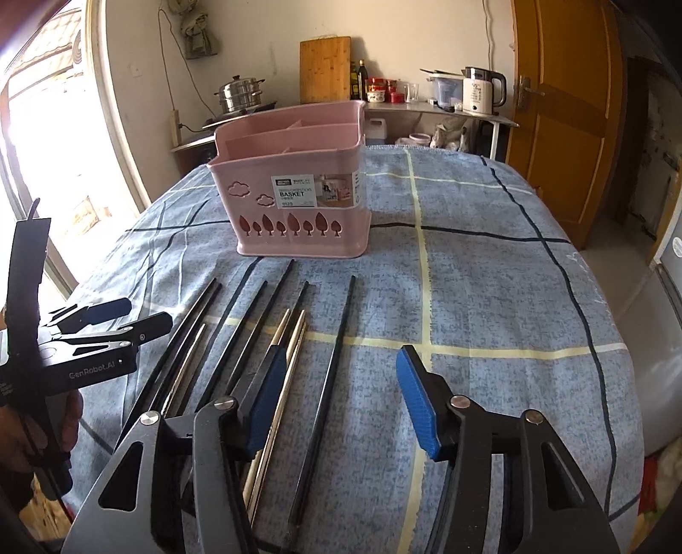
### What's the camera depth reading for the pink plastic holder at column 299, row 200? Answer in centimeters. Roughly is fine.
23 centimetres

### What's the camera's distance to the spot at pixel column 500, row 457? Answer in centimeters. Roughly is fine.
11 centimetres

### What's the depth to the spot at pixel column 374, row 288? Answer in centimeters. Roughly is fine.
22 centimetres

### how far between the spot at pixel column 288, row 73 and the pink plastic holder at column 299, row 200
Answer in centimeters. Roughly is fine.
161 centimetres

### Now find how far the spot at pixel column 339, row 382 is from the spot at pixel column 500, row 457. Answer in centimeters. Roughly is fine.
12 centimetres

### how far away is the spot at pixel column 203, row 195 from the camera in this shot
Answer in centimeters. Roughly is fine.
43 centimetres

